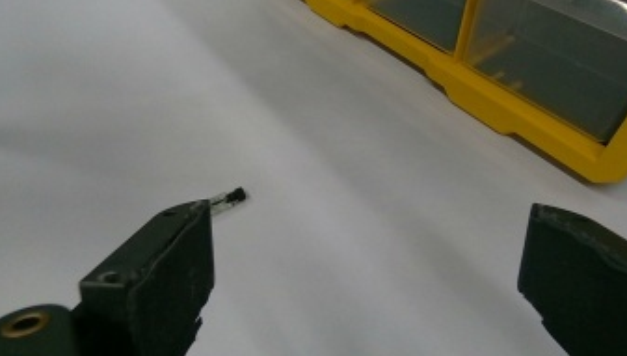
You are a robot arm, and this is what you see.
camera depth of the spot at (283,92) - 33.4cm
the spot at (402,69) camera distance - 34.4cm
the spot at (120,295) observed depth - 6.5cm
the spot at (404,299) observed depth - 20.9cm
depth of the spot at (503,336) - 19.2cm
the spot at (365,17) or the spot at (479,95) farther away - the spot at (365,17)
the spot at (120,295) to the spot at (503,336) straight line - 18.7cm
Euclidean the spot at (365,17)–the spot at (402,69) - 5.9cm
